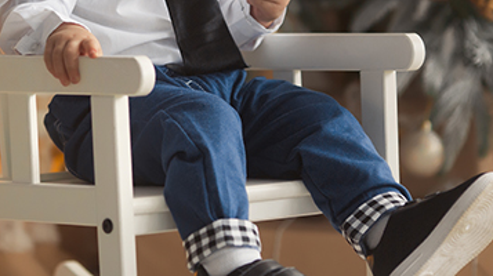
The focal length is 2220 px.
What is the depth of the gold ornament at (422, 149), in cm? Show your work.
Opposite edges: (425, 119), (425, 177)
Real span ≈ 7.6 cm
Apparent span = 177 - 119 = 58 px
Depth = focal length · real span / apparent span = 2220 · 7.6 / 58 = 290.9 cm
